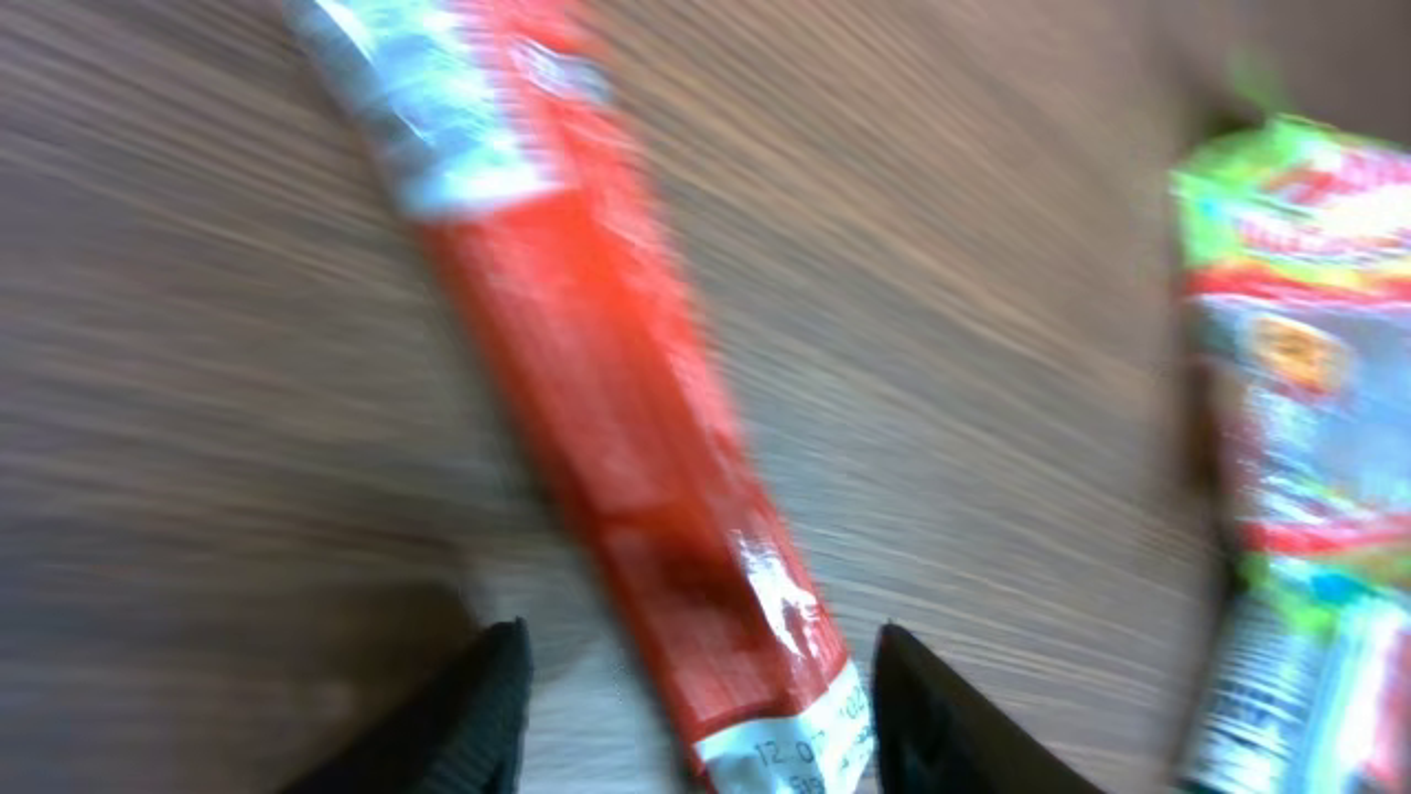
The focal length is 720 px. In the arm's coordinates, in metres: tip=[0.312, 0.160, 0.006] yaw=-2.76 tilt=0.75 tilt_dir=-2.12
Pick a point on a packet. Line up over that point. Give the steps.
Packet: at (468, 84)
Spot straight below the gripper: (673, 645)
Error right in the image: about -0.029 m
Error up in the image: about 0.071 m
Image right, in the arm's axes = (cos(yaw), sin(yaw)) = (cos(-2.76), sin(-2.76)) = (-0.928, -0.372)
Image up, in the arm's axes = (-sin(yaw), cos(yaw)) = (0.372, -0.928)
Move = error right * image right + error up * image up = -0.029 * (-0.928, -0.372) + 0.071 * (0.372, -0.928) = (0.053, -0.055) m
New position = tip + move = (0.312, 0.160) + (0.053, -0.055) = (0.365, 0.105) m
Distance to move = sqrt(0.053^2 + (-0.055)^2) = 0.076 m
Already lined up (within 0.02 m)? 0.076 >= 0.02, so no
